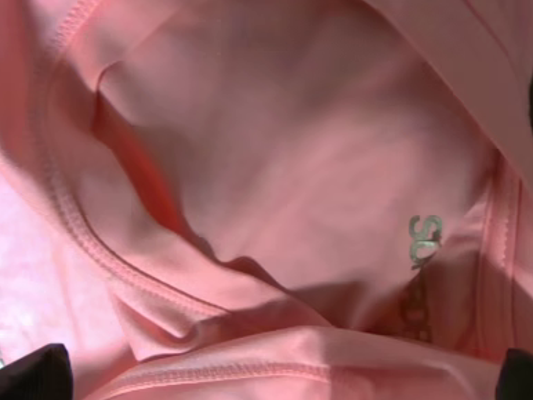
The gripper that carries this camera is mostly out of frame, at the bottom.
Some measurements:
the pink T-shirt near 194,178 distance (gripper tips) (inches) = 2.4
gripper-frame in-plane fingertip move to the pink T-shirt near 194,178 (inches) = left 1.0, up 1.1
